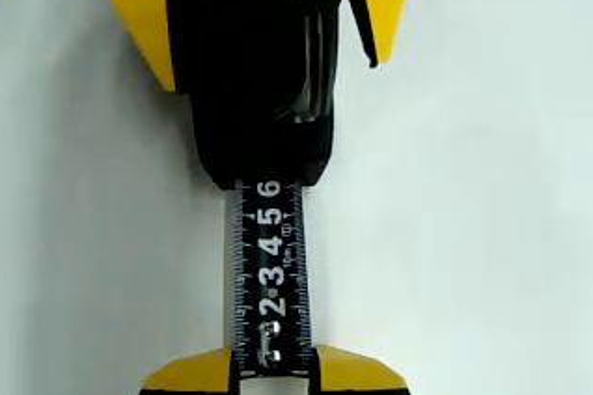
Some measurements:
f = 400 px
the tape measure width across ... 2.2 centimeters
